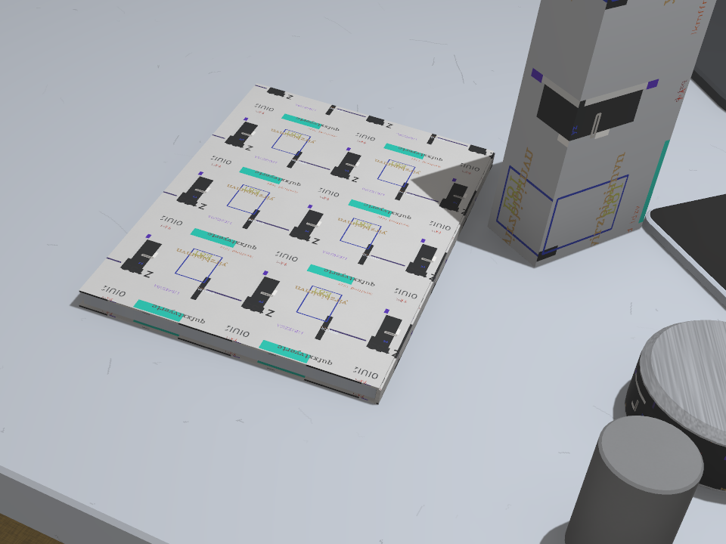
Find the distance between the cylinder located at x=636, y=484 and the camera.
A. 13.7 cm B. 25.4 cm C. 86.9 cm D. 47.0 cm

D

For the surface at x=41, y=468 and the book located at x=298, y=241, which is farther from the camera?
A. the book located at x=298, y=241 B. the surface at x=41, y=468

A

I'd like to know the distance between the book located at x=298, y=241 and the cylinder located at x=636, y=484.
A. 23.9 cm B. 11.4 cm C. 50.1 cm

A

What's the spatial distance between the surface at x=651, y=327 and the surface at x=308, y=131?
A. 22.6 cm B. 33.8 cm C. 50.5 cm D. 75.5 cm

A

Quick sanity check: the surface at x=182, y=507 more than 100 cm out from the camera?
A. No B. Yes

A

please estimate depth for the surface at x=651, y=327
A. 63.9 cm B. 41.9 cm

A

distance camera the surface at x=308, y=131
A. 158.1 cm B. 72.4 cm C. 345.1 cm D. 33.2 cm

B

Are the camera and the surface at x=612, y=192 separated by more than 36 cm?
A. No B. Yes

B

